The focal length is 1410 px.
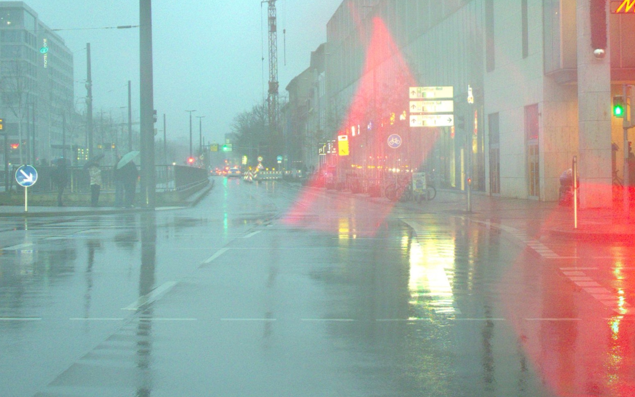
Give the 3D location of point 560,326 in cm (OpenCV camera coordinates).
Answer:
(879, 459, 5118)

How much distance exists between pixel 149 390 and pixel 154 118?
36.8 metres

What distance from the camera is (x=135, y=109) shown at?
3960cm

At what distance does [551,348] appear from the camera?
56.0m

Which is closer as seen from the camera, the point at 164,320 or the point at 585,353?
the point at 164,320

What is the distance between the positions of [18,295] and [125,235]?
3.37 meters

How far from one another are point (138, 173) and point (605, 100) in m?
15.0

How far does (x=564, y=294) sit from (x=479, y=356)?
258 inches

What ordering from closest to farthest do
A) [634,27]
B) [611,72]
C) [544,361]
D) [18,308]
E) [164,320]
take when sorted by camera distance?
[164,320] → [18,308] → [611,72] → [634,27] → [544,361]

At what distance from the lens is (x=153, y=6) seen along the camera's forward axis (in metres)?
45.6

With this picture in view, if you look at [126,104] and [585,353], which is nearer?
[126,104]

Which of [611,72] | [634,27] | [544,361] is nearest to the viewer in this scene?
[611,72]

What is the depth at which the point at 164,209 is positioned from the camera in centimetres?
4341

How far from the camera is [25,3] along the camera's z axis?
3896 centimetres

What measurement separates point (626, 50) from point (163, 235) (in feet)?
55.7

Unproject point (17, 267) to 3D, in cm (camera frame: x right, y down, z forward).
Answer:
(-832, 189, 3916)

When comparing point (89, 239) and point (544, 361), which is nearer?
point (89, 239)

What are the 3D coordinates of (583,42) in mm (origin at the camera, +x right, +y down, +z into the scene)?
(9087, -5305, 48314)

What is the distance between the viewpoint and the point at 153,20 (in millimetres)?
45593

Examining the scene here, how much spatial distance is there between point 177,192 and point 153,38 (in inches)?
339

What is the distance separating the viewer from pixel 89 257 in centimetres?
3953

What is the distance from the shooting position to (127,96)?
130 feet

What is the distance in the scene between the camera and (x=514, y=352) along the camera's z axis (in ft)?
184
